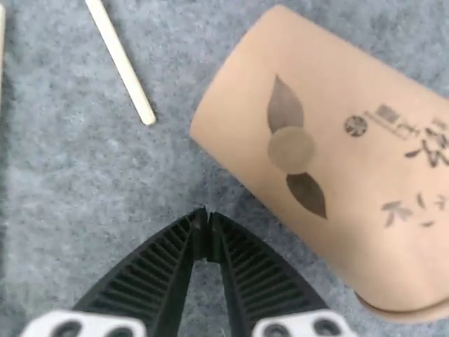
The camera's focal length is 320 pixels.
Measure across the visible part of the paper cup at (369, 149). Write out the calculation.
True span: about 5.7 cm
Endpoints: (292, 231), (428, 89)
Apparent span = sqrt((428 - 292)^2 + (231 - 89)^2) = 197 px
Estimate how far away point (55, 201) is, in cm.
12.6
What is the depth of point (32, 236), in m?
0.124
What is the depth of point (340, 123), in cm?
8.2
